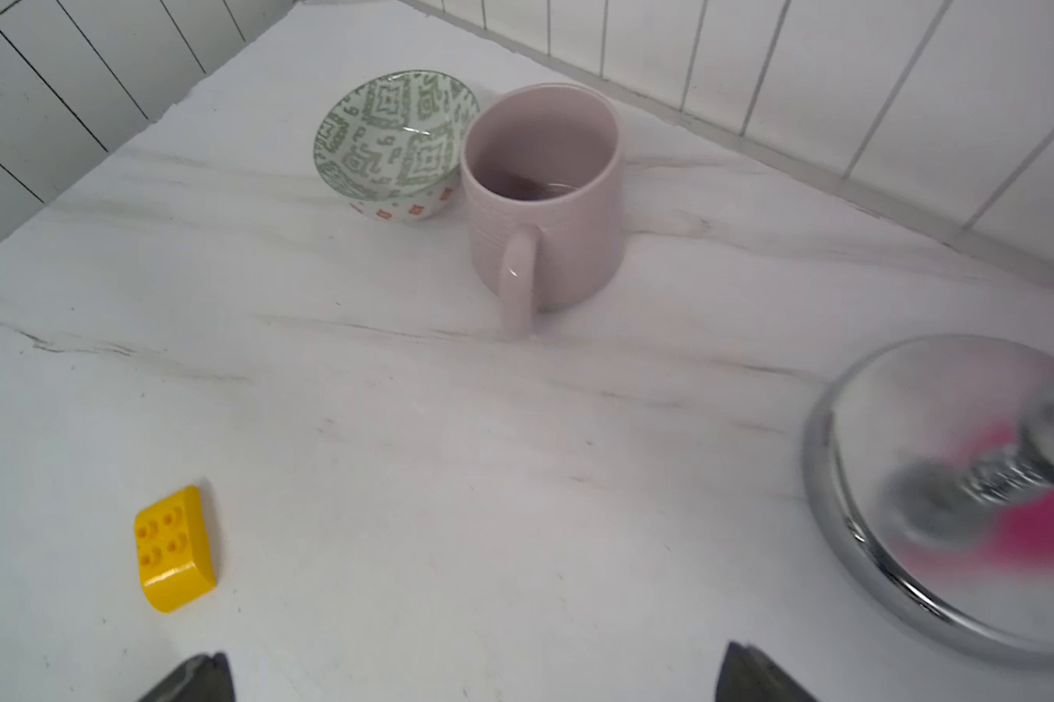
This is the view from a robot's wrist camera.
Width of the yellow brick near (173, 546) please. Give it in mm.

38

From this vantage point, how far off is the bowl near (391, 135) (mm)?

399

